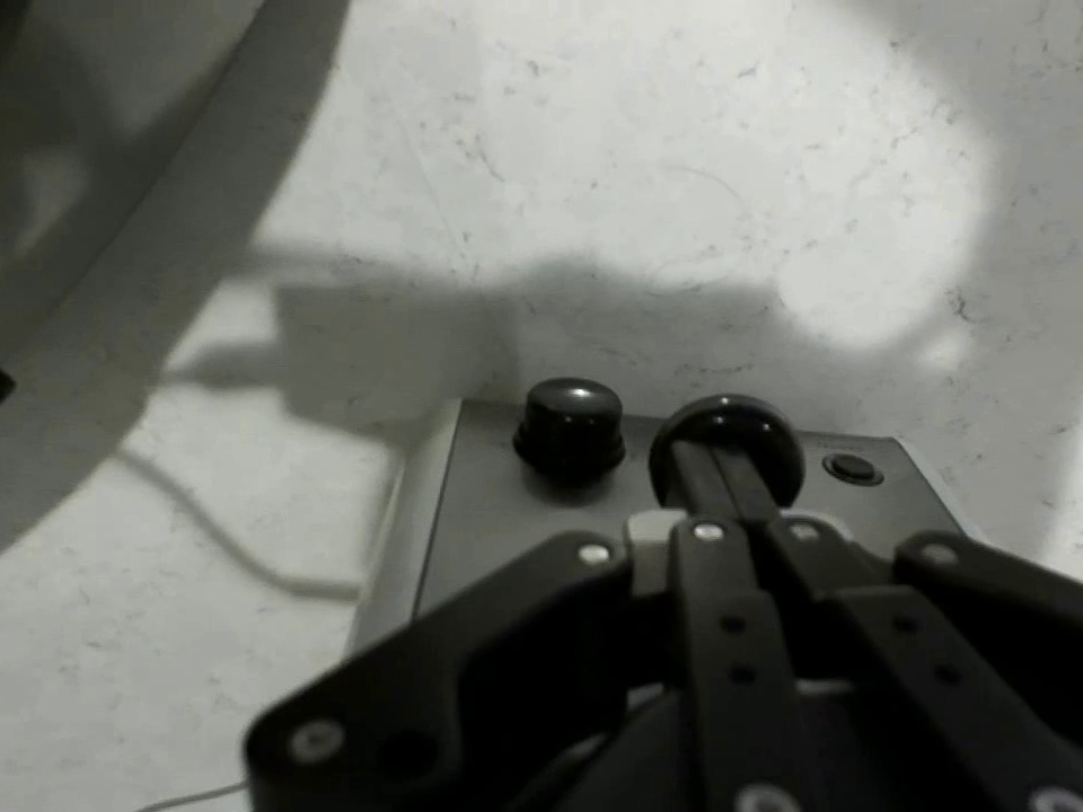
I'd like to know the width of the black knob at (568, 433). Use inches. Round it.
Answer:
My estimate is 1 inch.
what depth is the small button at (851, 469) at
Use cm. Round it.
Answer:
22 centimeters, roughly.
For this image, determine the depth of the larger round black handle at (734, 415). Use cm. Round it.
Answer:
Close to 17 centimeters.
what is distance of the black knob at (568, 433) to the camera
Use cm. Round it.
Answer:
That's 21 centimeters.
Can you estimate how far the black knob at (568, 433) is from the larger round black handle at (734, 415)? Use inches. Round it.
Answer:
Estimated: 2 inches.
